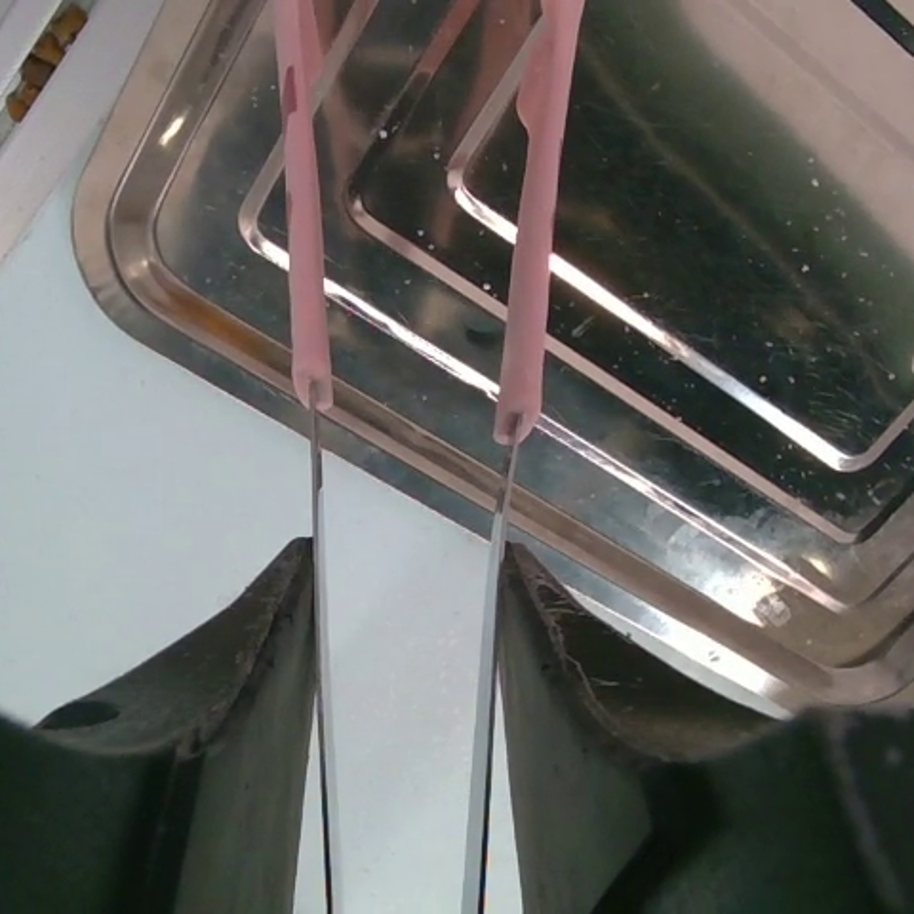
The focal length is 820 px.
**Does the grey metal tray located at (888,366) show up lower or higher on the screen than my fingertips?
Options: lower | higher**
higher

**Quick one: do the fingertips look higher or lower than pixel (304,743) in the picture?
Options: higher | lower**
higher

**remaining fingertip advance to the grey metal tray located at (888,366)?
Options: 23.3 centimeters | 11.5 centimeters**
11.5 centimeters

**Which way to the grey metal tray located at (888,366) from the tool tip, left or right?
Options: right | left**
right

